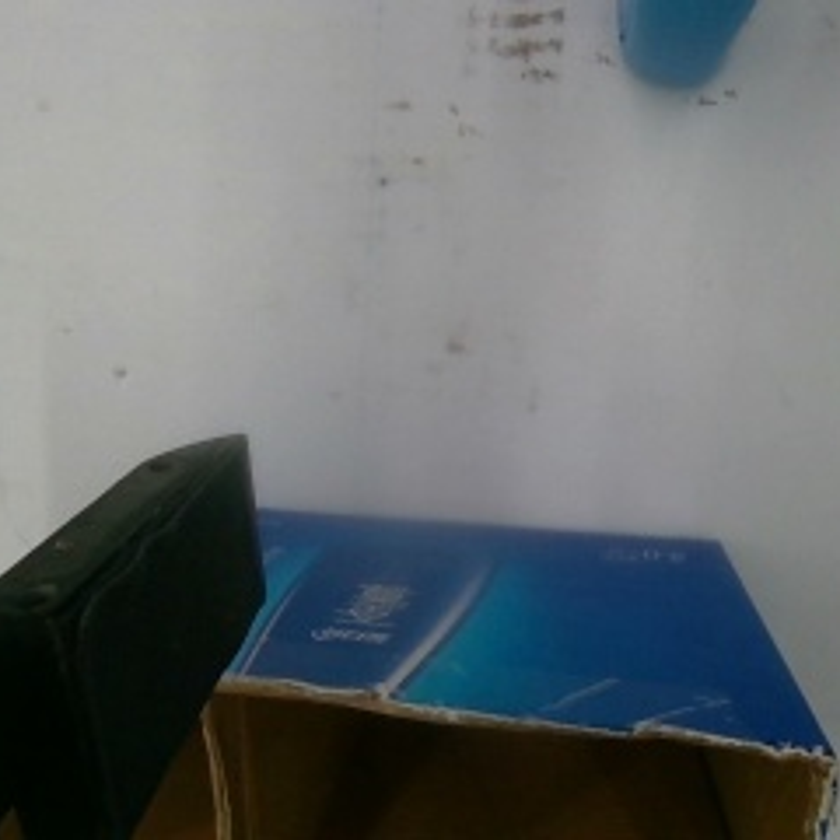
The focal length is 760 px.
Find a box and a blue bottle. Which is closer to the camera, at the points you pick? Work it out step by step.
Box: at (498, 680), depth ≈ 19.3 cm
Blue bottle: at (659, 40), depth ≈ 28.8 cm
Depths: 19.3 < 28.8
Closer: box
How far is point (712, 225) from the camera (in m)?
0.312
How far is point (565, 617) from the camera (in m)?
0.237
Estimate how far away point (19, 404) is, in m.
0.351
